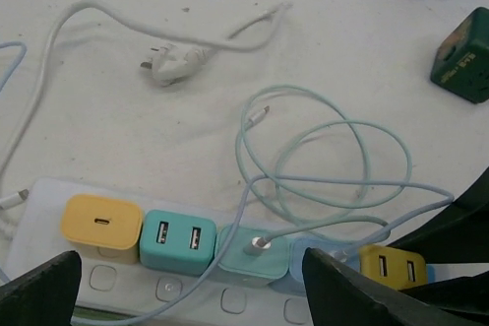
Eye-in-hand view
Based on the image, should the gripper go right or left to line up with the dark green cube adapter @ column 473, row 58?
Right

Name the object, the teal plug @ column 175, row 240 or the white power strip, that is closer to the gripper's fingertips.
The teal plug

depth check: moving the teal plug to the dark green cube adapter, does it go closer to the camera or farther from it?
Farther

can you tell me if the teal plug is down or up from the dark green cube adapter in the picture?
Down

